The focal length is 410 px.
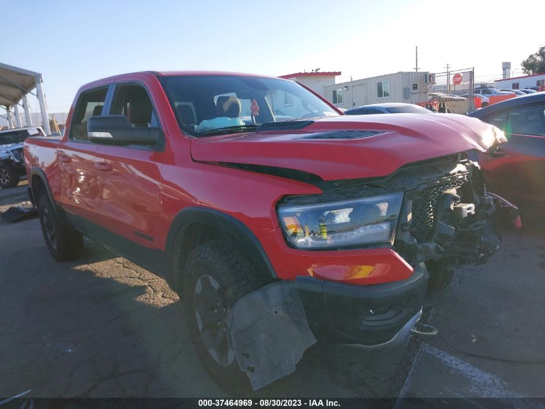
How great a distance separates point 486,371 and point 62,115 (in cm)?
5200

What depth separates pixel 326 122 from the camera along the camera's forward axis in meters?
2.45

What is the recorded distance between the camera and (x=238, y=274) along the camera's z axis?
84.3 inches

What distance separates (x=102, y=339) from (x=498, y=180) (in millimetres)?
4447

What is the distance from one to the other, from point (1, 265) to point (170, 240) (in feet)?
12.5

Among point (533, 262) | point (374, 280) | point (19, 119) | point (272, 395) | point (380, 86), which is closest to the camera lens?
point (374, 280)

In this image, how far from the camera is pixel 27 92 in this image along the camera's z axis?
22849 millimetres

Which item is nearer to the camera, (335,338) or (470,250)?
(335,338)

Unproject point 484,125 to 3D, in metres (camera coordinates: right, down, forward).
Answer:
(1.31, -0.49, 2.53)

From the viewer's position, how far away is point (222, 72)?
3.48 m

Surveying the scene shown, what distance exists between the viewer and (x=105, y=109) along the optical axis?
3.64 m

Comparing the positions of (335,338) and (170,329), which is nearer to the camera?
(335,338)

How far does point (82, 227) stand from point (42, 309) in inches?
32.8

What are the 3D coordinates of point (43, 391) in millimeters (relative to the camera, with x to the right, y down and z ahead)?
(-1448, 1181, 2597)

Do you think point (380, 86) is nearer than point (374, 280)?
No

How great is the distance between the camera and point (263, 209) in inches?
78.7

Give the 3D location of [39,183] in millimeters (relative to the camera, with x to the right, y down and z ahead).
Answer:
(-2919, -267, 5146)

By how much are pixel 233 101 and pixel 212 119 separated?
12.7 inches

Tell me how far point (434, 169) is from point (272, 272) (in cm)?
104

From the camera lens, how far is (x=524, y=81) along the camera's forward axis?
42864 mm

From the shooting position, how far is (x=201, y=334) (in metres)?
2.45

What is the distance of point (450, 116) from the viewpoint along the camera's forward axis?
2.55 meters

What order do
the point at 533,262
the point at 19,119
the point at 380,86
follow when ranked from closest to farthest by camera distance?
the point at 533,262, the point at 380,86, the point at 19,119
